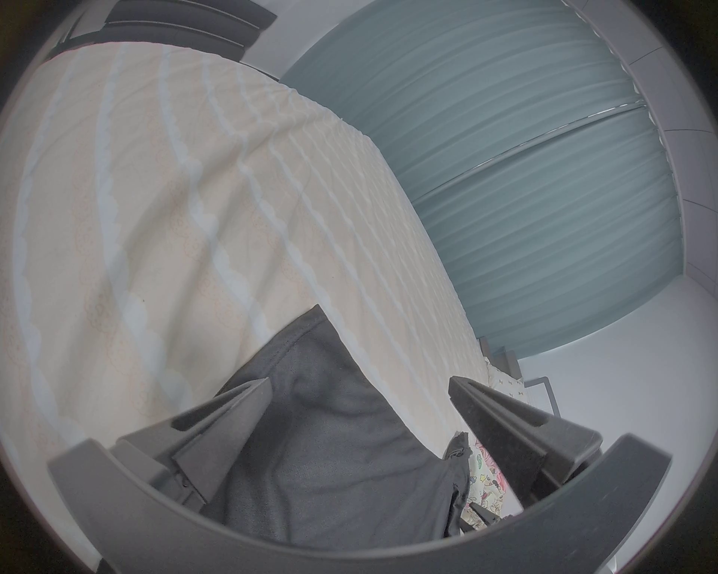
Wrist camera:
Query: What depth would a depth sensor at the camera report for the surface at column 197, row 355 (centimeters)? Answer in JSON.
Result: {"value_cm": 9.6}
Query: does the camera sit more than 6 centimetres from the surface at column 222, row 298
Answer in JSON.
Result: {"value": true}
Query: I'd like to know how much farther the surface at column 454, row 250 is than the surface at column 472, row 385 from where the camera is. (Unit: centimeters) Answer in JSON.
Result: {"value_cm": 123.8}
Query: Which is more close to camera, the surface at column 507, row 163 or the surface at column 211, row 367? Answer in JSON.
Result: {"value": "surface at column 211, row 367"}
